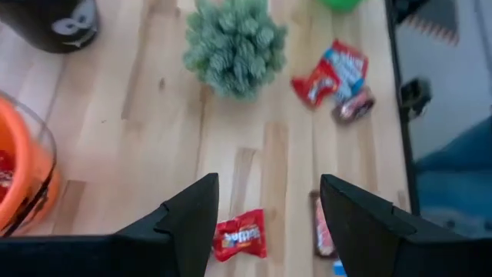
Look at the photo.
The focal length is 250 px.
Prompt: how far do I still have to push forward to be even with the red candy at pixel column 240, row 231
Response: About 7.1 inches.

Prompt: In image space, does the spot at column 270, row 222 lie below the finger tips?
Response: Yes.

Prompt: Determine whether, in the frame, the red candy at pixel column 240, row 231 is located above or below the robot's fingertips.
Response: Below.

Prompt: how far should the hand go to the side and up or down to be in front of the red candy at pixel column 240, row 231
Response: 0.9 inches left, then 7.0 inches down.

